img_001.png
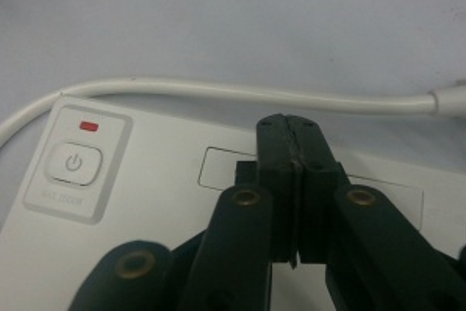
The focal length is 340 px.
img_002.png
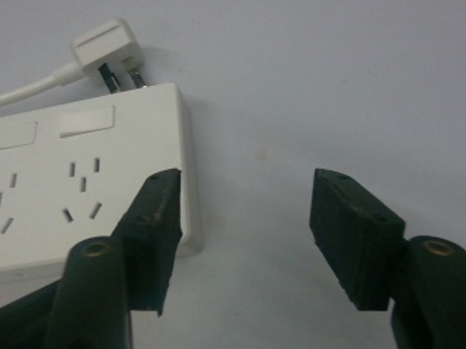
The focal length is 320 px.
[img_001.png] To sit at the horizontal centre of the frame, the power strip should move right.
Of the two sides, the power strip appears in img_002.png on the left.
